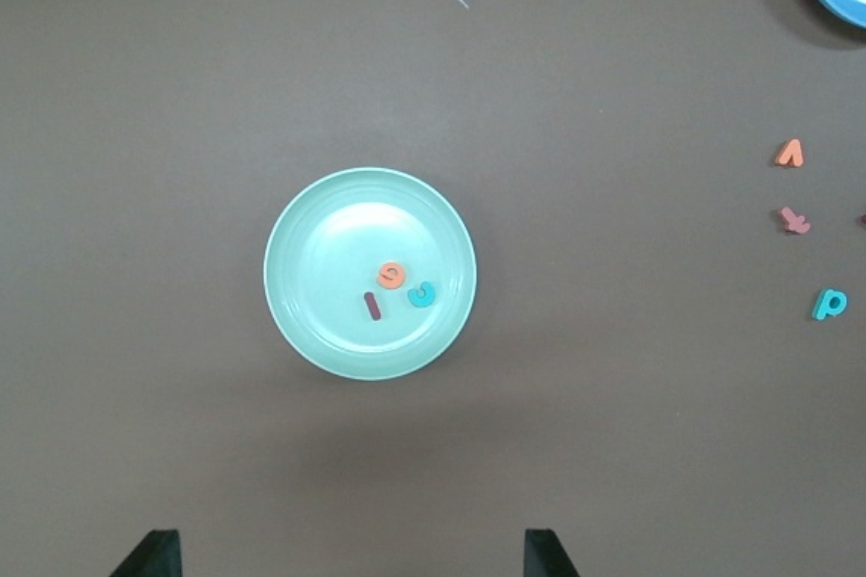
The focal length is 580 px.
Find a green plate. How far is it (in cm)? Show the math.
Pixel: (358, 222)
Edge pixels: (264, 274), (475, 274)
Size in pixels = 475 - 264 = 211 px
Actual size ≈ 19.6 cm
Depth = focal length · actual size / size in pixels = 580 · 19.6 / 211 = 53.9 cm
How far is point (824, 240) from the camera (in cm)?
56.4
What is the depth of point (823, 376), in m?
0.586
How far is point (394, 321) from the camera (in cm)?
56.3
